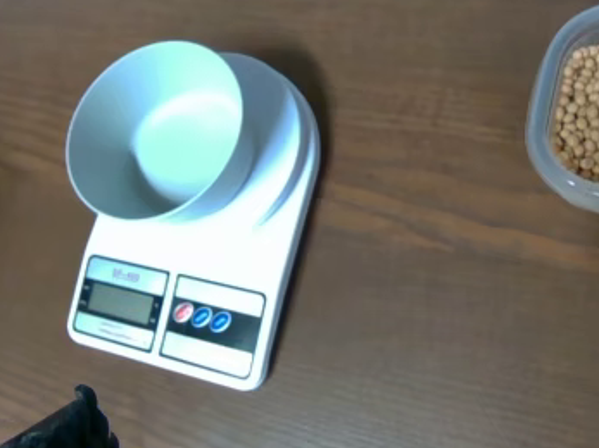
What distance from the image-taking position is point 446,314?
0.340m

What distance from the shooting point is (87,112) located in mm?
374

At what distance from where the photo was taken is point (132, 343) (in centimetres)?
39.1

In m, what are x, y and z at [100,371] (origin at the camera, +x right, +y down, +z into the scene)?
(-0.139, 0.105, 0.410)

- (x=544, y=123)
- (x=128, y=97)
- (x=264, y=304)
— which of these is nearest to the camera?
(x=544, y=123)

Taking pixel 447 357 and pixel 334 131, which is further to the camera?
pixel 334 131

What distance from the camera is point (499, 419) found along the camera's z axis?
31.3 cm

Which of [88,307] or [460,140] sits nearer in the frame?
[460,140]

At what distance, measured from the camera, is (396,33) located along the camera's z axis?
40.8cm

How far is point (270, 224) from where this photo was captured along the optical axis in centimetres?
37.0

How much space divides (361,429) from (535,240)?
15.8 cm

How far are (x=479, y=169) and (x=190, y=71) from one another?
199mm

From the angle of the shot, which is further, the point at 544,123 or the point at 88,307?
the point at 88,307

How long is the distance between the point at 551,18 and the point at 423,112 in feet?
0.360

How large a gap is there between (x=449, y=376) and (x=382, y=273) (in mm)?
77

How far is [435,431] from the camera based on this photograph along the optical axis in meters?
0.323

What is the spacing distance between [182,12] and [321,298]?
27.6 cm

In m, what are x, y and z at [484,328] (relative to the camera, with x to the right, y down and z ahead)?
(0.112, 0.063, 0.330)

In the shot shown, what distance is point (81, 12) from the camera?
52.1 centimetres

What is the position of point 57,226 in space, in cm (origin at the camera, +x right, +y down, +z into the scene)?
(-18.7, 0.2, 46.0)

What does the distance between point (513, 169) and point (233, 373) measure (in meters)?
0.221

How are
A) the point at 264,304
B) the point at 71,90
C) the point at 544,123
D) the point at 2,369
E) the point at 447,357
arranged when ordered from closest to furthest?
the point at 544,123, the point at 447,357, the point at 264,304, the point at 2,369, the point at 71,90

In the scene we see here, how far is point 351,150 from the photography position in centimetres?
39.3
